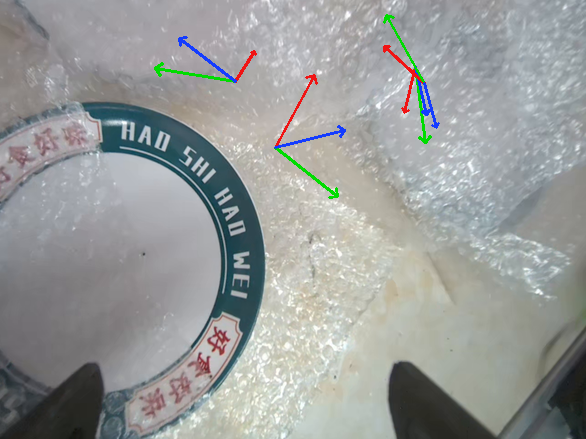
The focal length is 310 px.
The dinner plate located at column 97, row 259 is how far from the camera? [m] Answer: 0.173
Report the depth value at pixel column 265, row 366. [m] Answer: 0.207
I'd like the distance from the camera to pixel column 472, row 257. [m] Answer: 0.302
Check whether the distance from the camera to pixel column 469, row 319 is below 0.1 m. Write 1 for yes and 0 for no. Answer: 0
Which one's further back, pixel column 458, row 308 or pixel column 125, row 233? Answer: pixel column 458, row 308
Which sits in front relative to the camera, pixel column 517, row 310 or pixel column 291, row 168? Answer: pixel column 291, row 168
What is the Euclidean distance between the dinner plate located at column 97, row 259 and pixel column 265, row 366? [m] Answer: 0.126
